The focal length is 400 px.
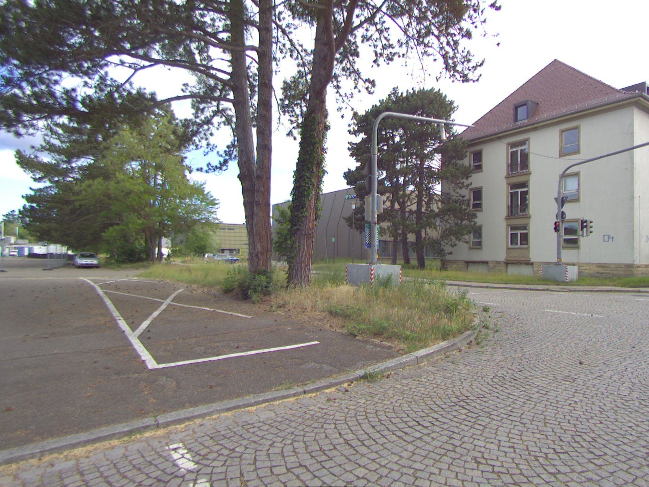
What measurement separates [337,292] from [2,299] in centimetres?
824

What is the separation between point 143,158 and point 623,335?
40.1m

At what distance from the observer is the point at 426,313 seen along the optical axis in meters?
7.73

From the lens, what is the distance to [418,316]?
25.0 feet

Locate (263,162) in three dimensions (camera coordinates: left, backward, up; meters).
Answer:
(1.77, -11.70, 2.28)

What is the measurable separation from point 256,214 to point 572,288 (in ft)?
49.0

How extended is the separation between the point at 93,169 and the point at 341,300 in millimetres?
38910

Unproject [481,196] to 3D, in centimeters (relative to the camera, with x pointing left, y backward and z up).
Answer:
(-1464, -3697, 418)

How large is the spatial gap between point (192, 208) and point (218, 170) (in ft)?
72.0

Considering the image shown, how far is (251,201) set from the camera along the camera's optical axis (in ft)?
40.0

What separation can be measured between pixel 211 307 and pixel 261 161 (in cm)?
447

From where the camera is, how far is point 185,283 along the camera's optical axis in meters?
14.7

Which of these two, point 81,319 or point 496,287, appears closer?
point 81,319

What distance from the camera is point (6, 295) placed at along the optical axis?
10.4 metres

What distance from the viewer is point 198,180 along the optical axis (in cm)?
3739

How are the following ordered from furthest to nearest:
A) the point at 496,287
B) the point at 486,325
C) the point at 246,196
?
1. the point at 496,287
2. the point at 246,196
3. the point at 486,325

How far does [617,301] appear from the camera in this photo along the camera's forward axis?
477 inches

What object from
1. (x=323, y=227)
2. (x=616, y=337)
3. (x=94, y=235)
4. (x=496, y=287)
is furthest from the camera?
(x=323, y=227)

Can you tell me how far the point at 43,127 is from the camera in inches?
384

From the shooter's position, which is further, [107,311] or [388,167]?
[388,167]

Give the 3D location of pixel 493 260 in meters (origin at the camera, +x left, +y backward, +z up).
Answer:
(-15.31, -35.85, -1.50)

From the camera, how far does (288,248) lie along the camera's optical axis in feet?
39.7

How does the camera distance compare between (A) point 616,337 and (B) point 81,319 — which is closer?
(A) point 616,337
